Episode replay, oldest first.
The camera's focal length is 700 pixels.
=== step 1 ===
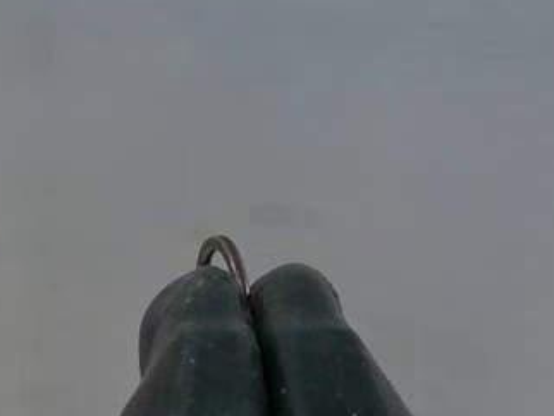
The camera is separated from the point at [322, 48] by 0.404 m.
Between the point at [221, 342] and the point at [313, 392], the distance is 0.011 m.
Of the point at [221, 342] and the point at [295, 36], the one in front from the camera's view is the point at [221, 342].
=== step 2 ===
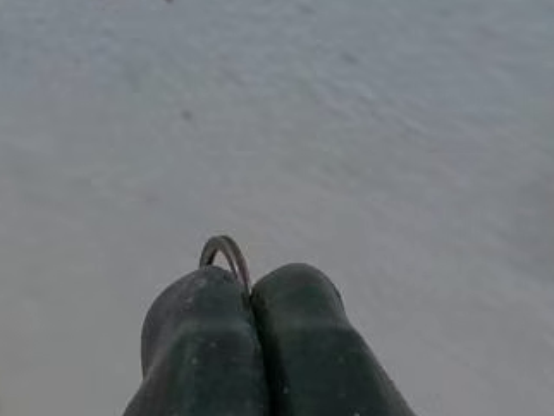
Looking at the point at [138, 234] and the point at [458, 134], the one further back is the point at [138, 234].
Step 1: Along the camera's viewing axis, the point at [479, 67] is 0.378 m out.
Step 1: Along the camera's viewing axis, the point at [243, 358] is 0.069 m out.
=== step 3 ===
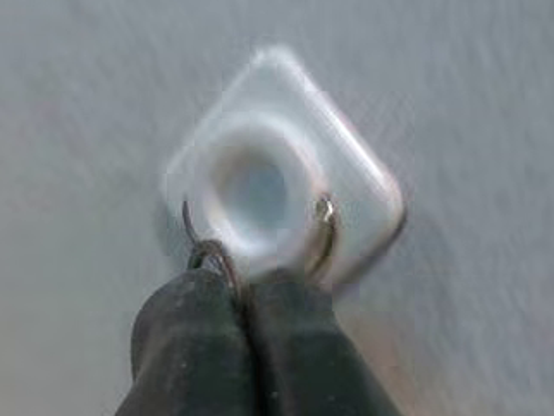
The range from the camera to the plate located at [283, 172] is 0.126 m.
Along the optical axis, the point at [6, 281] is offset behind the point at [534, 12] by 0.086 m.
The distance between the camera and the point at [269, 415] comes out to 0.068 m.
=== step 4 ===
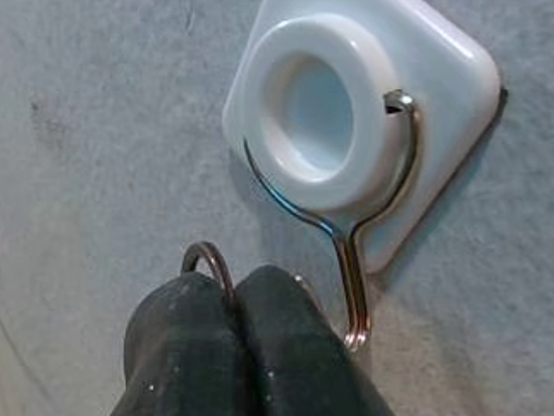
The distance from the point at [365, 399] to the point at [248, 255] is 0.062 m.
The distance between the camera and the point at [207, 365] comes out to 0.073 m.
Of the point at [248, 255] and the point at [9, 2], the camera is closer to the point at [248, 255].
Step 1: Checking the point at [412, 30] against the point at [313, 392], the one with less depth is the point at [313, 392].
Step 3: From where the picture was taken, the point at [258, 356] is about 0.086 m away.
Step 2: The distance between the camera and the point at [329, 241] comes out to 0.220 m.
